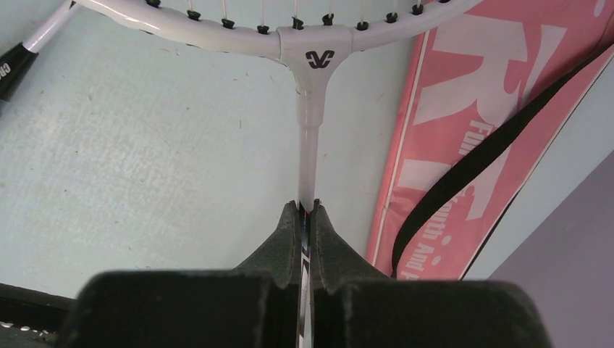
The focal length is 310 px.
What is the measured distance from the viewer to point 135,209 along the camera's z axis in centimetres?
24.8

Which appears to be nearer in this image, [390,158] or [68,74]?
[68,74]

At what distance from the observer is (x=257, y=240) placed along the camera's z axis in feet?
0.956

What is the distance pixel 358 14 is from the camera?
22.4 centimetres

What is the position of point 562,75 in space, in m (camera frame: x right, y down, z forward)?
(0.211, -0.082, 0.257)

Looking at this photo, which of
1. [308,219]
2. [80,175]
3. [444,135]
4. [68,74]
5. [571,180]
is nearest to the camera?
[308,219]

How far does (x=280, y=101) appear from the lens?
0.239 metres

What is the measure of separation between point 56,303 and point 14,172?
0.127m

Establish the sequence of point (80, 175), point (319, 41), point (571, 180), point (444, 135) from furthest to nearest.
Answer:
1. point (571, 180)
2. point (444, 135)
3. point (80, 175)
4. point (319, 41)

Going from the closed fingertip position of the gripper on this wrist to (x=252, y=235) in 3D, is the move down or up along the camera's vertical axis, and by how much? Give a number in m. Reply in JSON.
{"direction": "down", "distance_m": 0.040}

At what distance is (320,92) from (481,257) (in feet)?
1.246

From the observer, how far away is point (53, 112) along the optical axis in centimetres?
20.4

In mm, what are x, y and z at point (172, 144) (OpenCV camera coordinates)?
(-103, -22, 233)

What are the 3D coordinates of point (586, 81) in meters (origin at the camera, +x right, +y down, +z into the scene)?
(0.249, -0.083, 0.278)

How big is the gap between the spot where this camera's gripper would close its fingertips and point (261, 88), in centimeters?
12.0

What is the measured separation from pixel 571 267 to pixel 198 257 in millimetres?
451

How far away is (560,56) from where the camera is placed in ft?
0.811

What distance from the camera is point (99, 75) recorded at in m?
0.202

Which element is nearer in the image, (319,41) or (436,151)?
(319,41)

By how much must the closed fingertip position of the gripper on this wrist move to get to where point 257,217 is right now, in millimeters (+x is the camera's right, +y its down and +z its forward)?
(-45, 22, 131)

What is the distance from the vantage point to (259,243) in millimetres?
293

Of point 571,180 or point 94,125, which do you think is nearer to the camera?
point 94,125

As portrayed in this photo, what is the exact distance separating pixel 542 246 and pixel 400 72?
0.334 metres

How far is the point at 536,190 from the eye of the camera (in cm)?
35.8

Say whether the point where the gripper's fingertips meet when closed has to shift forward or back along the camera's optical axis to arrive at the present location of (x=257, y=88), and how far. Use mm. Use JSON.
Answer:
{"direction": "forward", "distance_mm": 81}

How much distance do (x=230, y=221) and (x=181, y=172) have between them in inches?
2.40

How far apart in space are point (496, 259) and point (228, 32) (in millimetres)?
436
